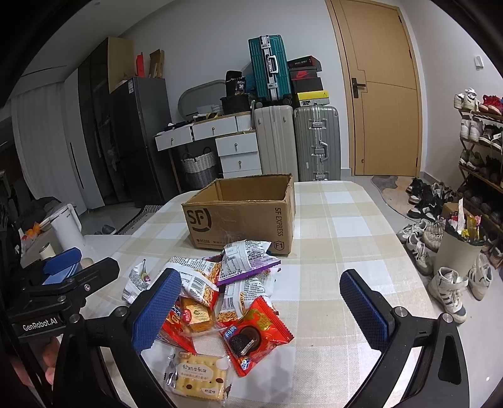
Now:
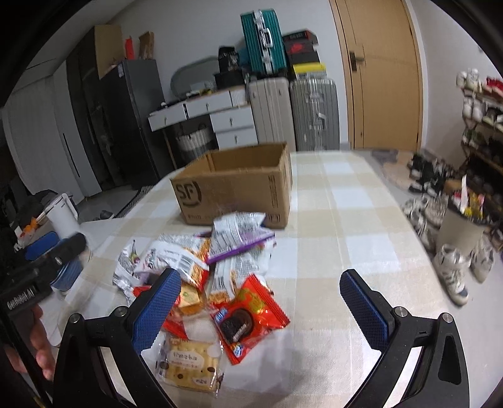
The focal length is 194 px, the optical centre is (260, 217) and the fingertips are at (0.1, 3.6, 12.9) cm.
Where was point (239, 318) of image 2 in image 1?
[247, 335]
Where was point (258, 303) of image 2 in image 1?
[265, 321]
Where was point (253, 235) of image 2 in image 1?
[261, 261]
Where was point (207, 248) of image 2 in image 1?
[218, 271]
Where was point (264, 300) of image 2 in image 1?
[270, 319]
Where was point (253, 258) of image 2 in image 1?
[260, 282]
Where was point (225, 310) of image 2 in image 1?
[234, 327]
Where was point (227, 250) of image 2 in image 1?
[236, 274]
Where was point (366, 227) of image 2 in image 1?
[363, 253]
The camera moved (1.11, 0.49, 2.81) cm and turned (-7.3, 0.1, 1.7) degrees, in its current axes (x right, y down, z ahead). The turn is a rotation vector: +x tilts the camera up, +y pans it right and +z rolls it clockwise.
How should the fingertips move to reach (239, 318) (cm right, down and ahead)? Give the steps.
Match in image 1: (247, 335)
Lens distortion: too large to triangulate
Estimated depth: about 18.8 cm
Right of the camera: about -2.3 cm
Down from the camera: about 11.0 cm
Offset = (right, down, depth) - fingertips = (-2.3, 11.0, 18.8) - (0.1, 3.6, 12.9) = (-2.4, 7.4, 5.9) cm
Would the fingertips close on that exact spot? no
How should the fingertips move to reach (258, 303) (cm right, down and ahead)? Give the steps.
Match in image 1: (265, 321)
Lens distortion: too large to triangulate
Estimated depth: about 19.1 cm
Right of the camera: about -0.2 cm
Down from the camera: about 9.2 cm
Offset = (right, down, depth) - fingertips = (-0.2, 9.2, 19.1) - (0.1, 3.6, 12.9) = (-0.3, 5.6, 6.2) cm
Would the fingertips close on that exact spot? no
